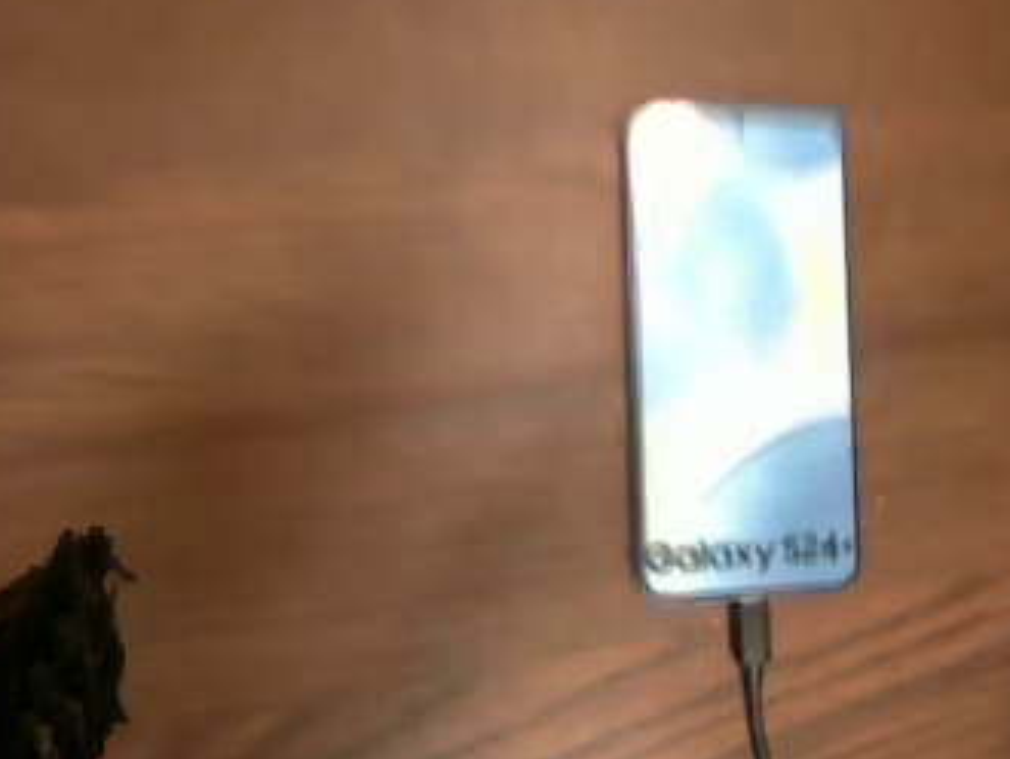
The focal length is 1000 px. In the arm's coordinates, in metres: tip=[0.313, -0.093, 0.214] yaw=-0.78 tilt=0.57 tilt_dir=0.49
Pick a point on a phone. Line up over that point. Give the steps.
Phone: pixel (736, 185)
Going straight down, the gripper lands at: (459, 429)
Offset right in the image ~ 0.090 m
Offset up in the image ~ 0.080 m
Image right, in the arm's axes = (cos(yaw), sin(yaw)) = (cos(-0.78), sin(-0.78)) = (0.711, -0.703)
Image up, in the arm's axes = (-sin(yaw), cos(yaw)) = (0.703, 0.711)
Move = offset right * image right + offset up * image up = 0.090 * (0.711, -0.703) + 0.080 * (0.703, 0.711) = (0.120, -0.006) m
Target = tip + move = (0.313, -0.093) + (0.120, -0.006) = (0.433, -0.099) m
Distance to move = sqrt(0.120**2 + (-0.006)**2) = 0.120 m
Already lined up (within 0.02 m)? 0.120 >= 0.02, so no
